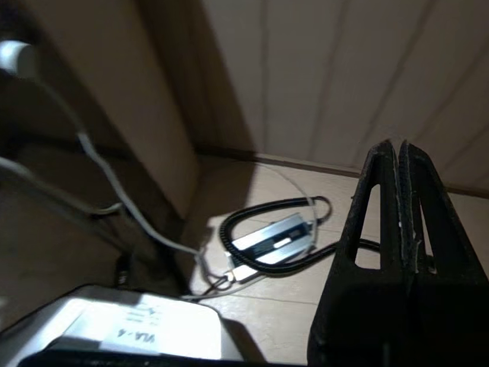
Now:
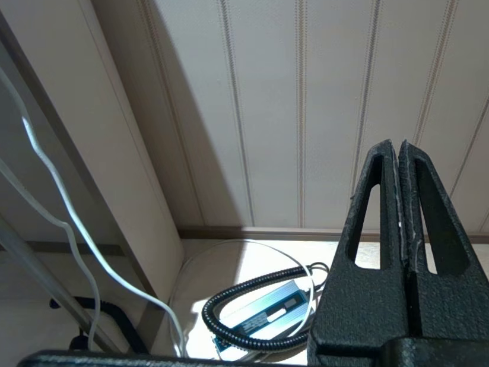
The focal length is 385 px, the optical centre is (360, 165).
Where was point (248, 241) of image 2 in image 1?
[259, 165]
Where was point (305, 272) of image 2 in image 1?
[309, 203]
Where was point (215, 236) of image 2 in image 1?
[230, 156]
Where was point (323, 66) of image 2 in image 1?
[356, 51]
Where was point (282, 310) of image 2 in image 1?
[287, 239]
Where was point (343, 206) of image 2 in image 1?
[352, 151]
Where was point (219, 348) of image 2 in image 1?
[234, 265]
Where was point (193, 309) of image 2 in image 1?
[209, 224]
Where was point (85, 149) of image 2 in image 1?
[123, 131]
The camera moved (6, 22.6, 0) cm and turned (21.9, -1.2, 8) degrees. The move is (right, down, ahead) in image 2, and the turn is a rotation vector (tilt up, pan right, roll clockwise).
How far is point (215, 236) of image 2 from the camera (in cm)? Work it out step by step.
In image 1: (230, 156)
Lens distortion: small
Corrected for the turn = (230, 156) rotated by (-21.9, 1.2, -8) degrees = (240, 328)
Shift in y = 328 - 236 = 92 px
Pixels from centre = 328 - 165 = 163 px
Depth = (focal length * move down - pixels from centre * move ahead) / shift = (385 * 22.6 - 163 * 0) / 92 = (8701 - 0) / 92 = 8701 / 92 = 94.6 cm
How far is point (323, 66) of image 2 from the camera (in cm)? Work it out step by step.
In image 1: (356, 51)
Lens distortion: small
Corrected for the turn = (356, 51) rotated by (-21.9, 1.2, -8) degrees = (359, 202)
Shift in y = 202 - 66 = 136 px
Pixels from centre = 202 - 165 = 37 px
Depth = (focal length * move down - pixels from centre * move ahead) / shift = (385 * 22.6 - 37 * 0) / 136 = (8701 - 0) / 136 = 8701 / 136 = 64.0 cm
